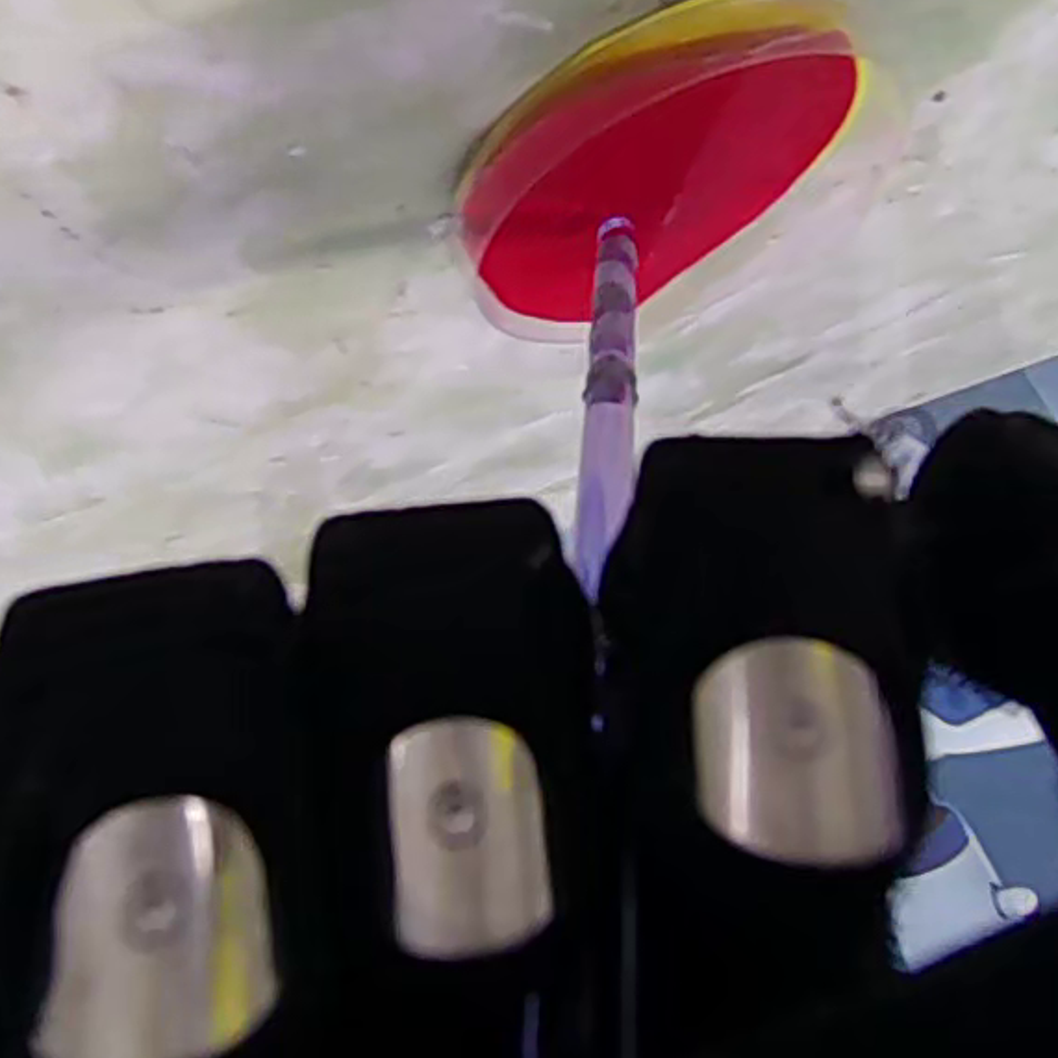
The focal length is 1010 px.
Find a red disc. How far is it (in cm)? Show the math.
Position in the image: (688, 138)
Edge pixels: (481, 279), (845, 36)
Size in pixels = sqrt((845 - 481)^2 + (279 - 36)^2) = 438 px
True size: about 7.6 cm
Depth = focal length * true size / size in pixels = 1010 * 7.6 / 438 = 17.5 cm
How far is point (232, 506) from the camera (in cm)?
28.8
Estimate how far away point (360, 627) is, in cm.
7.3
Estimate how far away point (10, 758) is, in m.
0.065
